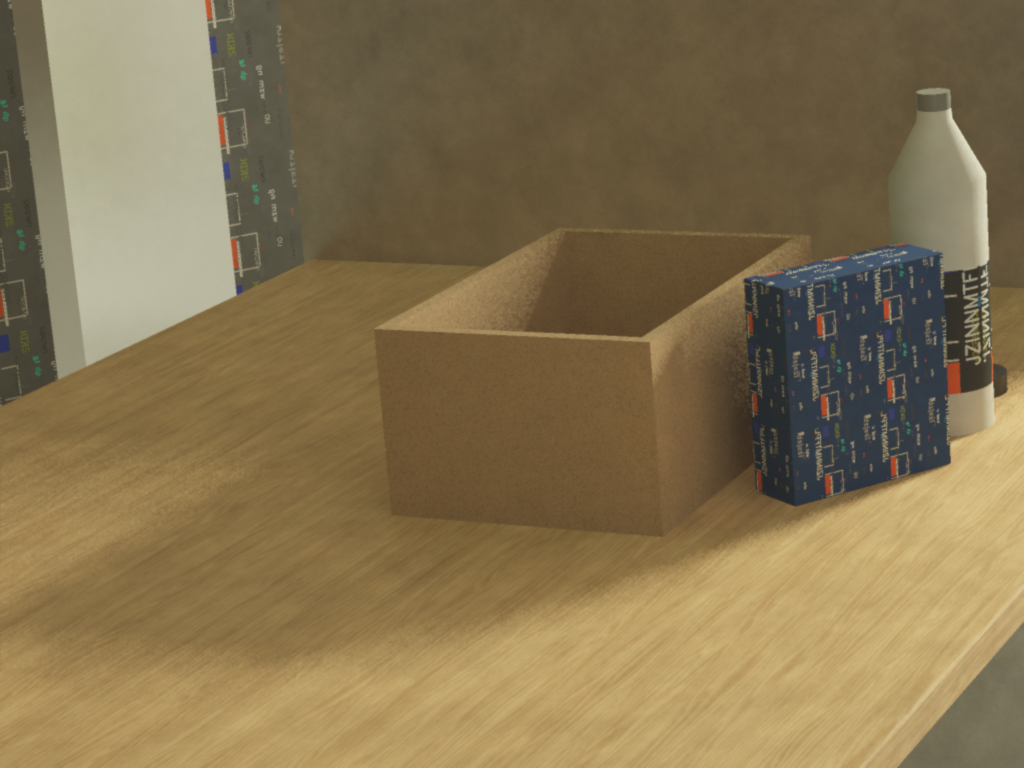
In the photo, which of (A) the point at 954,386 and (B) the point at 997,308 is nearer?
(A) the point at 954,386

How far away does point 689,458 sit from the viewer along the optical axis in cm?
250.6

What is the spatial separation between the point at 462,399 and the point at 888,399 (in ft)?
1.21

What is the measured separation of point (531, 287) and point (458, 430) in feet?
0.97

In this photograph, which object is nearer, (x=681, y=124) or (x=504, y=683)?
(x=504, y=683)

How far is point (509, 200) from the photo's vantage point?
11.235 ft

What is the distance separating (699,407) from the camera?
2.52m

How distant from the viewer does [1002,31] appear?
3.10 m

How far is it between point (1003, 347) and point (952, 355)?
1.020 feet

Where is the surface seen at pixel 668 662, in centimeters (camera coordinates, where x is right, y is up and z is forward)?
(11.7, -20.8, 218.4)

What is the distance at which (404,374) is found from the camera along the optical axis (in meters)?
2.53

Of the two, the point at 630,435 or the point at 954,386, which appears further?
the point at 954,386

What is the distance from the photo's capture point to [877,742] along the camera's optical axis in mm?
2009

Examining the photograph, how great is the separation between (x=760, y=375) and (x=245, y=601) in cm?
48.5

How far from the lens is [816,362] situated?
249.3 centimetres

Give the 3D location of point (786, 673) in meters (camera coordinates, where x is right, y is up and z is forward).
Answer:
(0.201, -0.212, 2.145)

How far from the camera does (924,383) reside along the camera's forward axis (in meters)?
2.56
